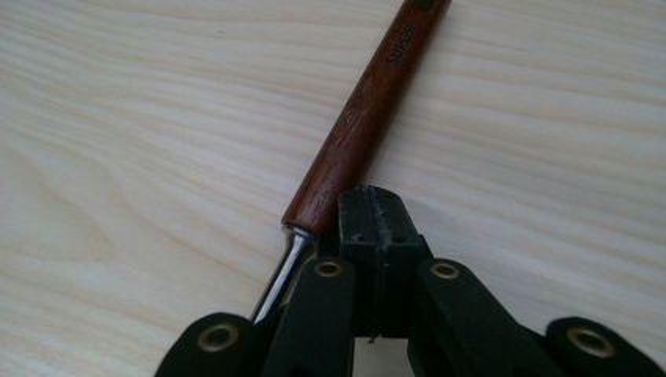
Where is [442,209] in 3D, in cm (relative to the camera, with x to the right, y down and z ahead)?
(3.7, 0.7, 11.6)

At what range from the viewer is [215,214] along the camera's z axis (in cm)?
12.1

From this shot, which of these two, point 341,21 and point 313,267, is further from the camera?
point 341,21

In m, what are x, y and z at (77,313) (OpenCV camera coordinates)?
(-0.082, 0.040, 0.109)

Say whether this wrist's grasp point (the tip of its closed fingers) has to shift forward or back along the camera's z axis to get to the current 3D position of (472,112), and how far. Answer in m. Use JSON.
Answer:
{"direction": "forward", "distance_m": 0.019}

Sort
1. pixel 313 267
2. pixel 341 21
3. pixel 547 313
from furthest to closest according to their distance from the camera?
pixel 341 21, pixel 547 313, pixel 313 267

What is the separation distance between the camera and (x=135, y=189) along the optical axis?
127 mm

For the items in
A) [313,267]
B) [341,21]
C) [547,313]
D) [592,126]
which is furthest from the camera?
[341,21]

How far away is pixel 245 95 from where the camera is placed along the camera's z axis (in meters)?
0.142

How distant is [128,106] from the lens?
0.469 feet

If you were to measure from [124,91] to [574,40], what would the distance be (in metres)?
0.193

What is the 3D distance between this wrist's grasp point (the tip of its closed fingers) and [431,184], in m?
0.028

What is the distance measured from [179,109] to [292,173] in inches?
2.28

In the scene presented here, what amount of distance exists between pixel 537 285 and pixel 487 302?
58 mm

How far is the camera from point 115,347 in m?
0.104

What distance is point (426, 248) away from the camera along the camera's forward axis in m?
0.079

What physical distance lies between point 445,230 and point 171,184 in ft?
0.326

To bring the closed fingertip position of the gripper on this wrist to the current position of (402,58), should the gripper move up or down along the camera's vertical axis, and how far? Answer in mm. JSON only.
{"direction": "up", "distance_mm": 50}

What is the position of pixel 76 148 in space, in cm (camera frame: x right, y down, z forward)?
(-10.3, -1.6, 13.5)

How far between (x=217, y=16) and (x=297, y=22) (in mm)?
39

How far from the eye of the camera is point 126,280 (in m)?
0.113

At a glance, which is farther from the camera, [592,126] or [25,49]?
[25,49]

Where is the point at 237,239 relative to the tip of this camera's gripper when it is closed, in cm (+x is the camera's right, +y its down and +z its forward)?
(-4.1, 1.1, 0.5)

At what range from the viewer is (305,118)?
13.5cm

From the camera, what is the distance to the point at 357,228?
0.259ft

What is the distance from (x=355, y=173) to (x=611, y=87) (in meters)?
0.114
